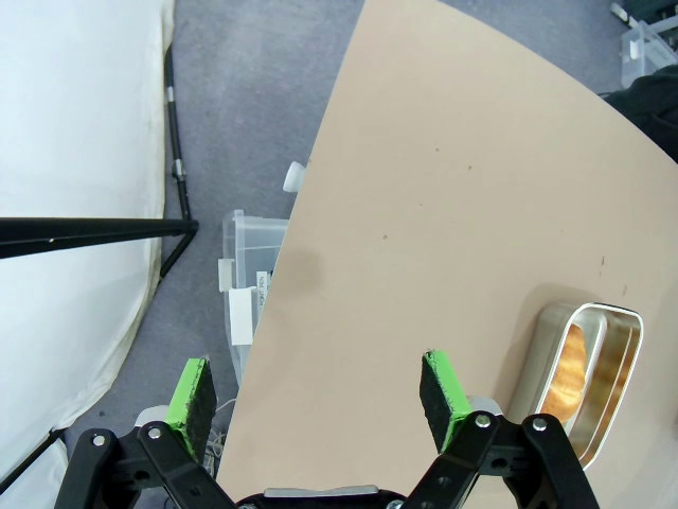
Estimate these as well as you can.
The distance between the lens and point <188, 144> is 1086 millimetres.
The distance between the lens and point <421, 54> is 289 millimetres.
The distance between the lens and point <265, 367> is 301 millimetres.
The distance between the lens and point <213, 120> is 1087 millimetres.
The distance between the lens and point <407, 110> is 294 millimetres.
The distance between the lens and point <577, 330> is 322 millimetres.
